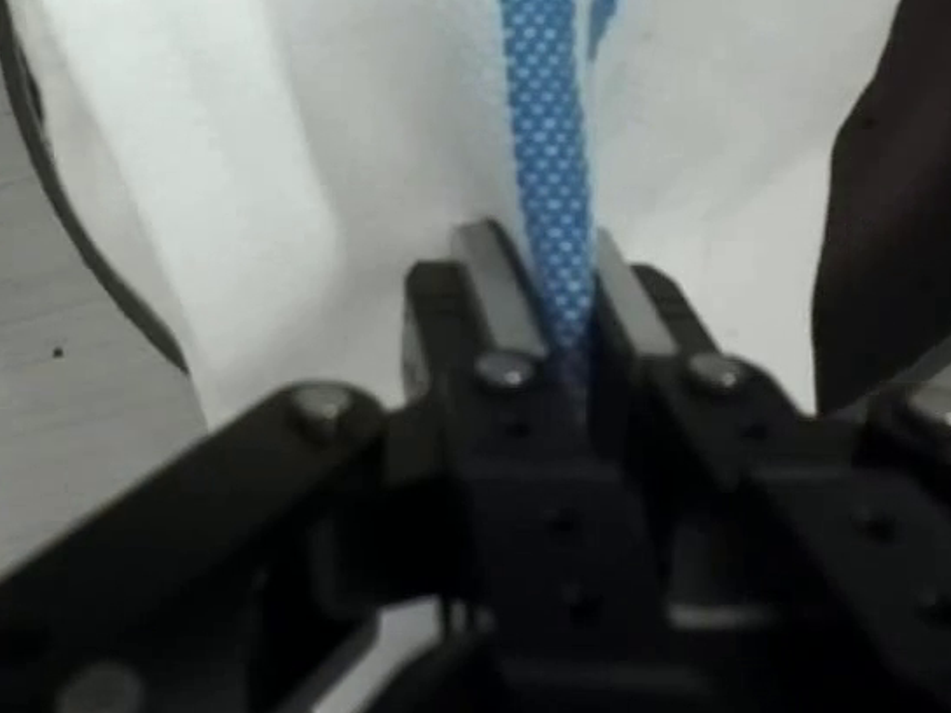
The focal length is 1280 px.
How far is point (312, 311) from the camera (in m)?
0.171
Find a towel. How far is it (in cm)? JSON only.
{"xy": [388, 28], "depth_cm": 16.0}
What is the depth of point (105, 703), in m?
0.086
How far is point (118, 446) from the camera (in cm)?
42.5
